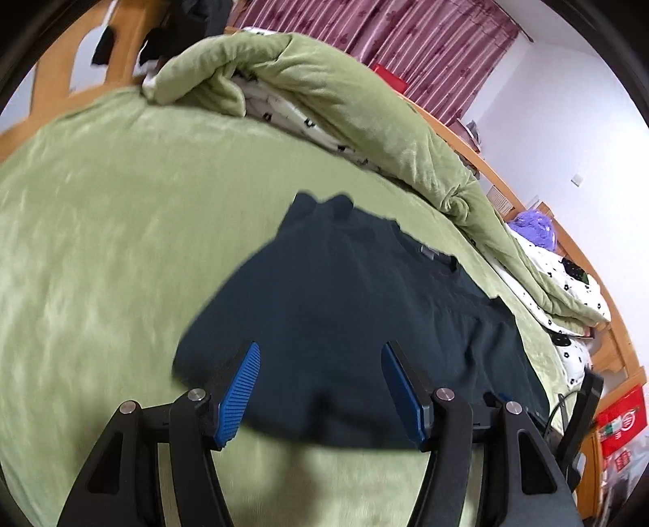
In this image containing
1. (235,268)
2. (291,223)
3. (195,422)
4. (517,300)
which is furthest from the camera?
(517,300)

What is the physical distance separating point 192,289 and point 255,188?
19.1cm

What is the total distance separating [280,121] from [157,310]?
0.567 m

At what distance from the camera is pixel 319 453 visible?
14.8cm

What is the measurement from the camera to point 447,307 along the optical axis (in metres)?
0.346

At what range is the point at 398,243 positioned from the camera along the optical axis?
0.393 m

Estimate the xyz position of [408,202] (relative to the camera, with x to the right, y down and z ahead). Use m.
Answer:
(0.226, -0.205, 0.590)

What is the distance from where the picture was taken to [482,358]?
0.980ft

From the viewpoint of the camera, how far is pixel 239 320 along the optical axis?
17.3 centimetres

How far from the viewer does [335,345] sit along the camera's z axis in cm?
19.9

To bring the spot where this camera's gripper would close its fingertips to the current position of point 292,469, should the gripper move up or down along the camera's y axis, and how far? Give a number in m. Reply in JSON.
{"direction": "down", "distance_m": 0.092}

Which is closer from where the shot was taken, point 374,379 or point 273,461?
point 273,461

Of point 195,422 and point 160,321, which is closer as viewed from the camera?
point 195,422

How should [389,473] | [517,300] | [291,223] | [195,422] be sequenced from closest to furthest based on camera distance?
[195,422] → [389,473] → [291,223] → [517,300]

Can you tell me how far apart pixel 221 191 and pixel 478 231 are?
0.720 metres

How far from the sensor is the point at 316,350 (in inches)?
7.40

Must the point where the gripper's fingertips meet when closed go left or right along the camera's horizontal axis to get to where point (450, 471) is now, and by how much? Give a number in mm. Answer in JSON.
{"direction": "right", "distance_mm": 33}

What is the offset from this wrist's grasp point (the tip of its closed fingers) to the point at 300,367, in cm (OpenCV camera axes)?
(-1.4, 2.8, 4.3)

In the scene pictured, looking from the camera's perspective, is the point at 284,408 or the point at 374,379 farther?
the point at 374,379

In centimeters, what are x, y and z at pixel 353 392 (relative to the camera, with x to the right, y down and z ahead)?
(2.5, 8.5, 17.8)

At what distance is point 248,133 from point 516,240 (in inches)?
36.82

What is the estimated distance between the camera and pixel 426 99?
5.742 ft

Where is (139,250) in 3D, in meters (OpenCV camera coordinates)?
(-0.163, -0.028, 0.180)

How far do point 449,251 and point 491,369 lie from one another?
12.12 inches

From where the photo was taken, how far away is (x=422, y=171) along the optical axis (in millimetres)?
578

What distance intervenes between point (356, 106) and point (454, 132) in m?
2.027

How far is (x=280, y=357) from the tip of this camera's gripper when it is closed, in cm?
5.3
